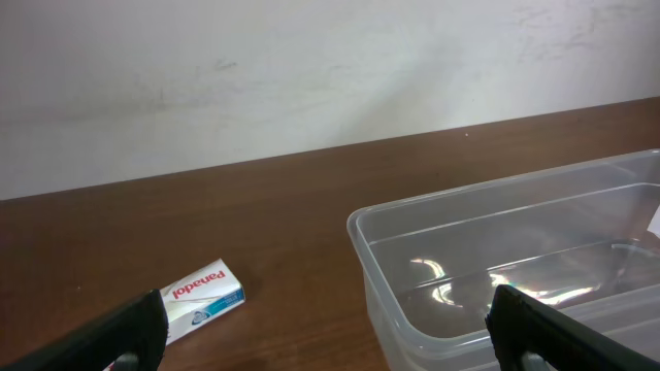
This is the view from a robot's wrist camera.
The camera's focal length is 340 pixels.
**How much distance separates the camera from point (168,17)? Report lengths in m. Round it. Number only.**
0.49

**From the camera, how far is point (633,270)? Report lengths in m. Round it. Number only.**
0.31

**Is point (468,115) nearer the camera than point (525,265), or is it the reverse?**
point (525,265)

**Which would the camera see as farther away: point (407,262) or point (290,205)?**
point (290,205)

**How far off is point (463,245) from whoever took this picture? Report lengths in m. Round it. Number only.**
0.30

